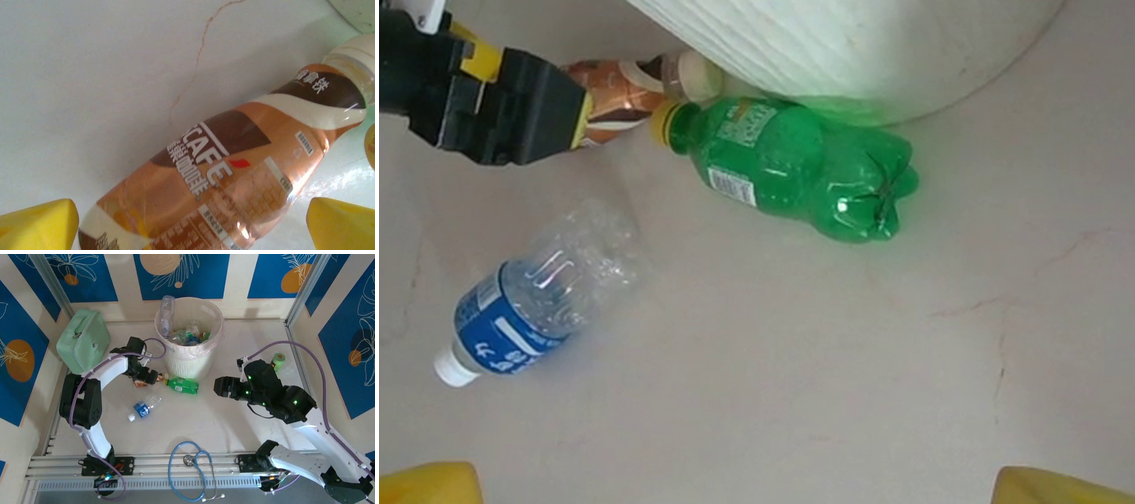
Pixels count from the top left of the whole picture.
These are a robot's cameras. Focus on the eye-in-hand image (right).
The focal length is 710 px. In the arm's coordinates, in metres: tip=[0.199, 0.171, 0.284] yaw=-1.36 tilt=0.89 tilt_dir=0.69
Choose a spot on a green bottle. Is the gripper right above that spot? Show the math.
Green bottle: at (804, 166)
Spot straight below the gripper: (1029, 472)
Offset right in the picture ~ -0.080 m
Offset up in the picture ~ 0.145 m
Picture right, in the arm's axes = (cos(yaw), sin(yaw)) = (cos(-1.36), sin(-1.36)) = (0.209, -0.978)
Picture up, in the arm's axes = (-sin(yaw), cos(yaw)) = (0.978, 0.209)
Move = offset right * picture right + offset up * picture up = -0.080 * (0.209, -0.978) + 0.145 * (0.978, 0.209) = (0.125, 0.109) m
New position = tip + move = (0.199, 0.171) + (0.125, 0.109) = (0.324, 0.280) m
Length of the move = sqrt(0.125**2 + 0.109**2) = 0.166 m
Lined up (within 0.02 m)? 0.166 >= 0.02, so no
